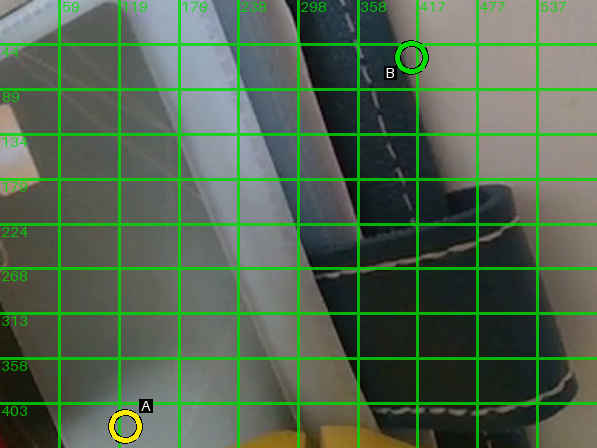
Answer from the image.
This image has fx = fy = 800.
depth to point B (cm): 8.9
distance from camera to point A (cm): 10.7
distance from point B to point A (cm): 6.1
